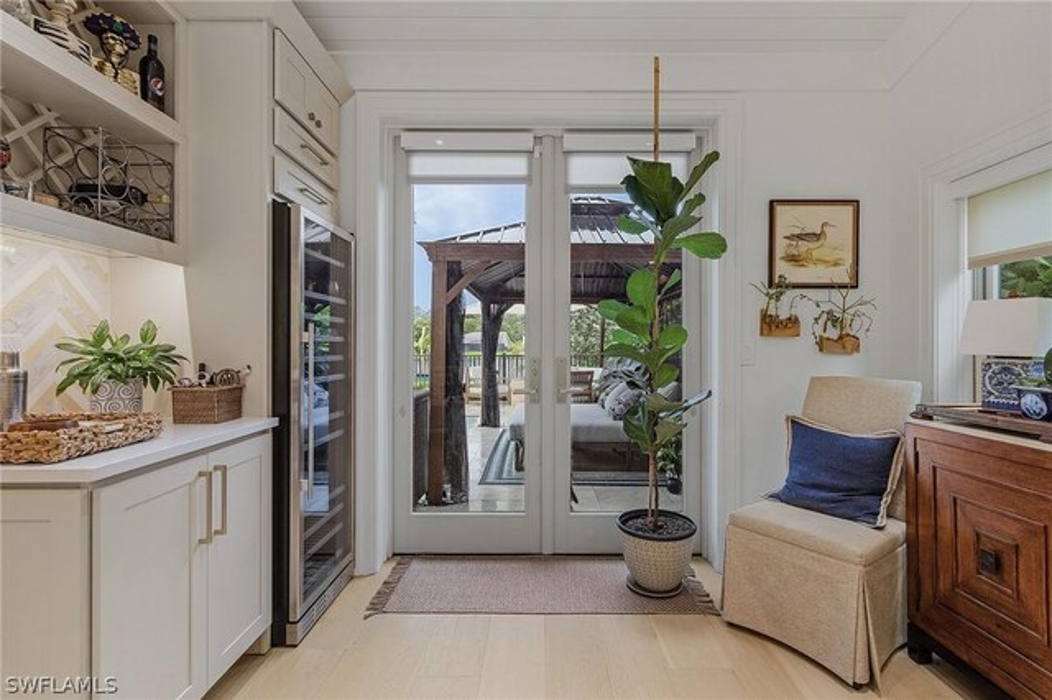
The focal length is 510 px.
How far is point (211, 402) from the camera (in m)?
1.879
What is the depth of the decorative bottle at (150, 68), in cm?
193.8
